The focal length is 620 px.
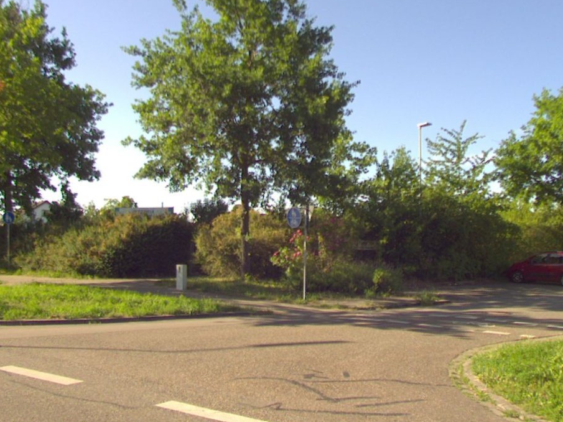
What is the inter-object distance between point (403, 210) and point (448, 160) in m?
5.80

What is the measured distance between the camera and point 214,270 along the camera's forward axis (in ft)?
79.2

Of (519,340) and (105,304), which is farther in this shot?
(105,304)

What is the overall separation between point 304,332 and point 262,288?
9.44 m

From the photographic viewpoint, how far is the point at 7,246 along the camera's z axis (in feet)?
103

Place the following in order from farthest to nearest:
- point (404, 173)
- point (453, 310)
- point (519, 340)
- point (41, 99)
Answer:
point (404, 173), point (453, 310), point (41, 99), point (519, 340)

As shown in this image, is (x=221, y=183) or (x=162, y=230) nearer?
(x=221, y=183)

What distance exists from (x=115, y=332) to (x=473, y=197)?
2162 cm

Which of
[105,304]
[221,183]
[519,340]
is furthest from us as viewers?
[221,183]

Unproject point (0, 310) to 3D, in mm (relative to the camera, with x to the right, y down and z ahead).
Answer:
(-6196, 2129, 13401)

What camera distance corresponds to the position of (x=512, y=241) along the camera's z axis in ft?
99.5

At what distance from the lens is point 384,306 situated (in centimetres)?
1824

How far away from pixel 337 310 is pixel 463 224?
43.0 feet

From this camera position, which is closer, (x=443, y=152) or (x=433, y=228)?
(x=433, y=228)

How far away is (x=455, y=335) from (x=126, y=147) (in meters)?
15.3

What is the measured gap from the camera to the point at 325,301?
754 inches

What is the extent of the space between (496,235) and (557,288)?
4.41m

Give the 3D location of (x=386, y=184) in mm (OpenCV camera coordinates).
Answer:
(4415, -1059, 26450)

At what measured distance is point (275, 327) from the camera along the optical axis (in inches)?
502

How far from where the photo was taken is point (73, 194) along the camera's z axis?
33684 mm

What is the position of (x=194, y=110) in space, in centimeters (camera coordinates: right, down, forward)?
(-268, -301, 1904)

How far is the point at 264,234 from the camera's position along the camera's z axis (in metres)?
23.1

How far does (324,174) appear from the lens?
67.5 ft
